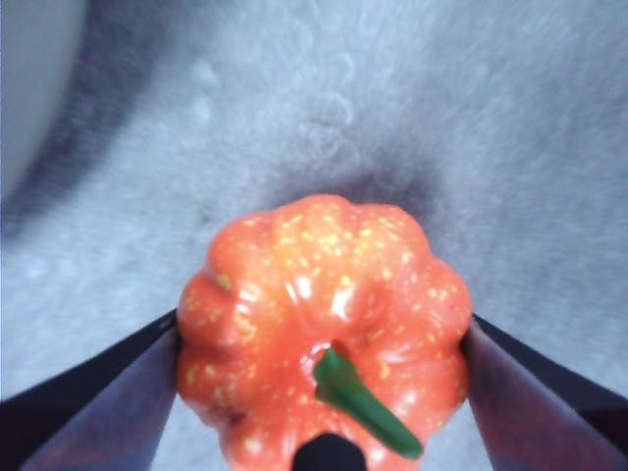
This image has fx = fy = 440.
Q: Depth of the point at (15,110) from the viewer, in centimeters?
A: 12.5 centimeters
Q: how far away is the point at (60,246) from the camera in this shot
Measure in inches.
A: 6.7 inches
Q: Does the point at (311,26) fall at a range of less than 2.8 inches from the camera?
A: nope
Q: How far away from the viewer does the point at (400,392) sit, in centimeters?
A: 10.0 centimeters
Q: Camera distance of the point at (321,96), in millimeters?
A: 167 millimeters
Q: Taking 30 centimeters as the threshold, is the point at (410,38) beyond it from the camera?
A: nope
